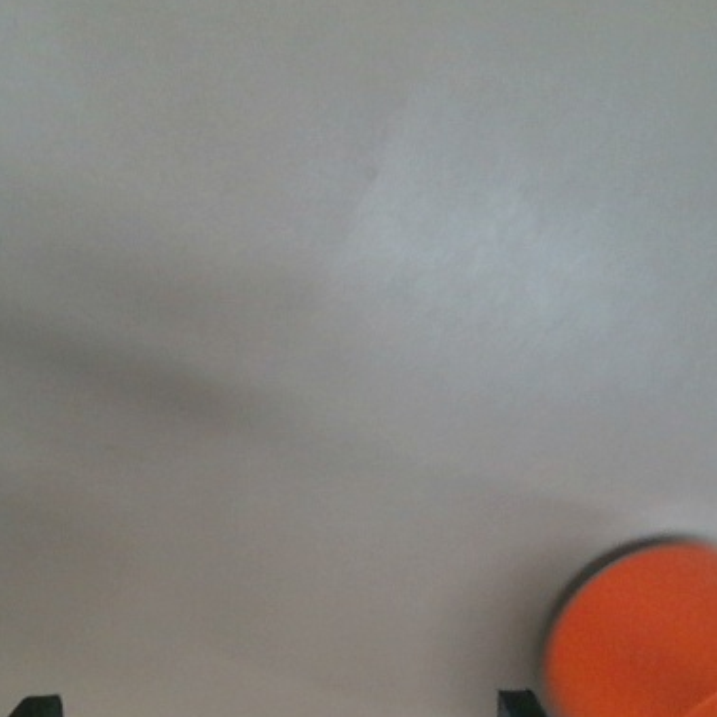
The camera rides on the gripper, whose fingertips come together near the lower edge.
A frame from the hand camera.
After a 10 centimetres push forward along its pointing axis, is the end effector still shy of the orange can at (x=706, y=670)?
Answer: Yes
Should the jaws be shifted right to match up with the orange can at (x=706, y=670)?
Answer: Yes
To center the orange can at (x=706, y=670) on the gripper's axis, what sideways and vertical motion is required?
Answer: Right: 21.5 centimetres; down: 9.3 centimetres
